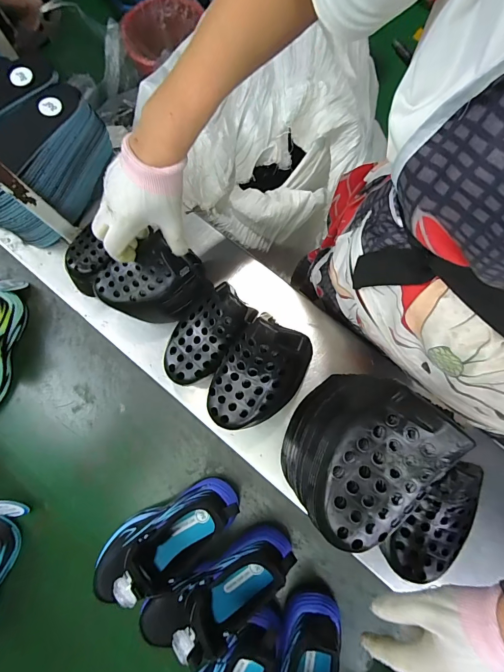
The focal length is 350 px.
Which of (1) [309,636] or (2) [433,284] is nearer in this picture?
(2) [433,284]

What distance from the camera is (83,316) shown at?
1.754ft

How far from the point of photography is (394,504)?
11.19 inches

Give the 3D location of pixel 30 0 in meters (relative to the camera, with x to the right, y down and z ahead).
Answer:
(-1.015, -1.534, 1.580)

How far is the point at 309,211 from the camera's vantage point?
2.343 ft

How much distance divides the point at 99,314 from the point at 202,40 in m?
0.375

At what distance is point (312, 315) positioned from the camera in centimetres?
51.9

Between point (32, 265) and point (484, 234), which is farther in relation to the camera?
point (32, 265)

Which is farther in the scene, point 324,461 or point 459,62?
point 324,461

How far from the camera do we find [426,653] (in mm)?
297

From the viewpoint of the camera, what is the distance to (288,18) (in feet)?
0.931

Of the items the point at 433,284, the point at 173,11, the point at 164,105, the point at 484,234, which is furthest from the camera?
the point at 173,11

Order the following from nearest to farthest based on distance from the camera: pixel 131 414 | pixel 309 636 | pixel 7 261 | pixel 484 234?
pixel 484 234, pixel 309 636, pixel 131 414, pixel 7 261

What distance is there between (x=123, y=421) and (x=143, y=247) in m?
0.265

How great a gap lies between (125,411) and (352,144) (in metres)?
0.709

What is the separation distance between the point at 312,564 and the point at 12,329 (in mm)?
566

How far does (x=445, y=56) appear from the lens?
0.578 feet

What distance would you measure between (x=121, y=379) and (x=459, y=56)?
20.10 inches

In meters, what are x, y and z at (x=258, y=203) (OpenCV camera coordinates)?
(0.012, -0.270, 0.704)

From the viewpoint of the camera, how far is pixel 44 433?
53.2cm

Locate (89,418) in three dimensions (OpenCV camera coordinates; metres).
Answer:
(-0.247, 0.126, 0.527)

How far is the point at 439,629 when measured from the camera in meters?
0.285

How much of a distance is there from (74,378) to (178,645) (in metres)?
0.370
